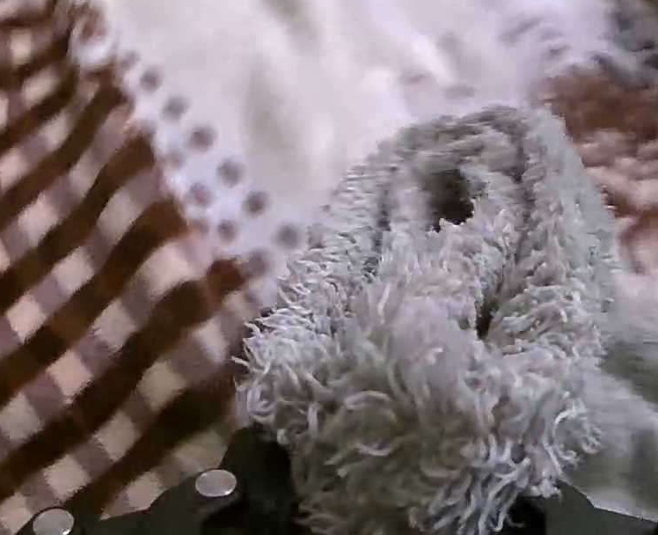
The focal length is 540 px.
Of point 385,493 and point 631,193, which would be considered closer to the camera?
point 385,493

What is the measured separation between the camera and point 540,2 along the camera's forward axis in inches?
13.24

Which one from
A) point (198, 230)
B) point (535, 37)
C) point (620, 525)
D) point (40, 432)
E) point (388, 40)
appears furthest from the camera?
point (535, 37)

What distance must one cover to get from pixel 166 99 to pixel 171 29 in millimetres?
46

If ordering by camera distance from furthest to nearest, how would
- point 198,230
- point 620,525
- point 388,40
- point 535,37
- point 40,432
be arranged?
1. point 535,37
2. point 388,40
3. point 198,230
4. point 40,432
5. point 620,525

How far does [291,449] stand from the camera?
8.6 centimetres

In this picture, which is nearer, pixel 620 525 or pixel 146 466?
pixel 620 525

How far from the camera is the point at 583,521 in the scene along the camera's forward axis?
0.218ft

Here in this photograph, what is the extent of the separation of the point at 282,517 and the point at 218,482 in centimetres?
1.2

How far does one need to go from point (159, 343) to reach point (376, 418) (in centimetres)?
14.1

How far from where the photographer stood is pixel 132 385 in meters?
0.194

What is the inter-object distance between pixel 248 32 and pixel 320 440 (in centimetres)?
23.5

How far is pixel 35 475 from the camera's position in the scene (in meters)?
0.176

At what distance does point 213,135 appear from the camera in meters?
0.233

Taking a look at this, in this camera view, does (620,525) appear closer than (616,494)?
Yes

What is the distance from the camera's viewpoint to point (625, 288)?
0.273 metres

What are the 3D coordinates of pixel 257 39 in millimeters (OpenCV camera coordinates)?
(-38, -117, 260)

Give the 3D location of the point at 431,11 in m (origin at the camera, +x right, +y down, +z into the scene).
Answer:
(0.062, -0.157, 0.303)

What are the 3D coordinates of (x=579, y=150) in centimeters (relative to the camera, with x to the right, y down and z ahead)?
(15.1, -7.0, 29.7)

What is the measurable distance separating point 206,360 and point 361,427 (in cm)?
13.3

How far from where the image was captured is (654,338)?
10.08 inches

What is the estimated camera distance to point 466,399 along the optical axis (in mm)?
74
